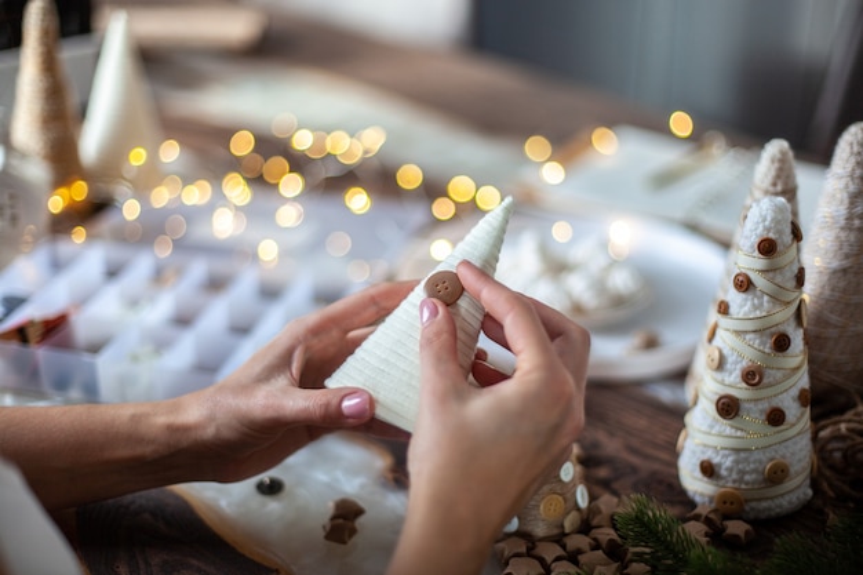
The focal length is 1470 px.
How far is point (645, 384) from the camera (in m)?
1.161
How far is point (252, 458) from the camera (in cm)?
101.6
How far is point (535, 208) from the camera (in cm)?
142.0
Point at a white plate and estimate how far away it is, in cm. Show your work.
Pixel: (665, 275)
Edge pixels: (428, 233), (706, 313)
Apparent size = sqrt((706 - 428)^2 + (313 - 233)^2) = 289 px
True size ≈ 25.0 cm
Depth = focal length * true size / apparent size = 1470 * 25.0 / 289 = 127.2 cm
